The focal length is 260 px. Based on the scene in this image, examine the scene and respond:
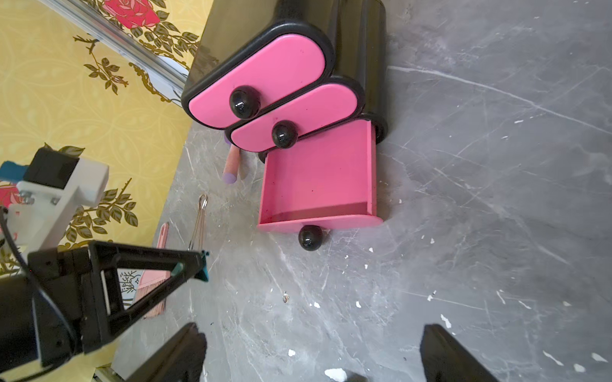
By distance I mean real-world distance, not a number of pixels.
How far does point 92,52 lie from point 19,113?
21.2cm

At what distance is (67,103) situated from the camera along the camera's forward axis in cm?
60.8

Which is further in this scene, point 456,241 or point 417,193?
point 417,193

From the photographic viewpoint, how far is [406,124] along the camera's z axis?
32.0 centimetres

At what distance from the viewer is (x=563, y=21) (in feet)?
0.82

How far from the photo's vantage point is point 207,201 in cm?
55.4

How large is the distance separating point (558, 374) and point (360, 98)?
9.95 inches

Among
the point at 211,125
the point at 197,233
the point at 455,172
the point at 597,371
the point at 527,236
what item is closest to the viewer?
the point at 597,371

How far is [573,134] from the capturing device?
217 millimetres

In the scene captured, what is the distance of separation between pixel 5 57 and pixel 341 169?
0.74 metres

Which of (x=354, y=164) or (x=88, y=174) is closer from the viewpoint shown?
(x=88, y=174)

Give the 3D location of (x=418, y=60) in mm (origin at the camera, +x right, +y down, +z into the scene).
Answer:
(148, -161, 341)

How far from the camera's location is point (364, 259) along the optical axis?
0.967 feet

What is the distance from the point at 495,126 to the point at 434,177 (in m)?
0.07

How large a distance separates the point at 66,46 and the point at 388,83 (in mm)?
754

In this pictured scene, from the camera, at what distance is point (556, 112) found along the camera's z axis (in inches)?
9.06

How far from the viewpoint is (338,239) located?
0.32 m

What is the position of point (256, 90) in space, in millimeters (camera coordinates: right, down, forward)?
(-49, -94, 262)

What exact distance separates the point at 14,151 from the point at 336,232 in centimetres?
68.4

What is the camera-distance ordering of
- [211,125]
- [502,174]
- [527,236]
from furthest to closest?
1. [211,125]
2. [502,174]
3. [527,236]

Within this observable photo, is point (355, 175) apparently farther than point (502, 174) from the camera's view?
Yes

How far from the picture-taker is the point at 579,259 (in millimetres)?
191

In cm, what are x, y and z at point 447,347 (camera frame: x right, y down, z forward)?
(4.3, 4.5, 7.9)
